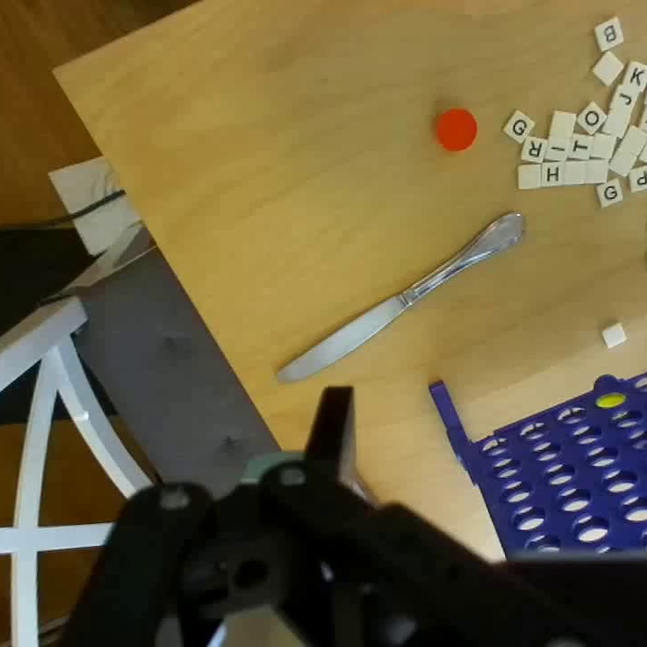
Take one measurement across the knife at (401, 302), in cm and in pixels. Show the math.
True size ≈ 24.4 cm
Endpoints: (288, 381), (523, 219)
Size in the image = √((523 - 288)² + (381 - 219)²) = 285 px
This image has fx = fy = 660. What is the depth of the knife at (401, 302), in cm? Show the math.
Distance from the camera = focal length · true size / size in the image = 660 · 24.4 / 285 = 56.5 cm
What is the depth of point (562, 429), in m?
0.546
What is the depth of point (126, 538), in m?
0.098
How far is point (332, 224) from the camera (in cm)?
53.5
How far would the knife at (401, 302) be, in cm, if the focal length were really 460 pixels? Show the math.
Distance from the camera = focal length · true size / size in the image = 460 · 24.4 / 285 = 39.4 cm
